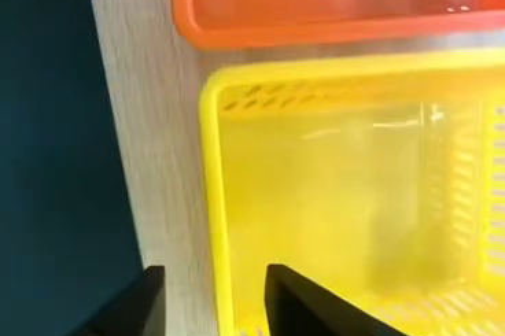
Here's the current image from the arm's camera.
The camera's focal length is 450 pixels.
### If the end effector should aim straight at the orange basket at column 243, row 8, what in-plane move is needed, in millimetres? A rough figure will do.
right: 13 millimeters, up: 72 millimeters

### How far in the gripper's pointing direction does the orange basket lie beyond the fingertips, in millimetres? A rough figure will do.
109 millimeters

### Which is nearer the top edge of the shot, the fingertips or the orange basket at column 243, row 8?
the orange basket at column 243, row 8

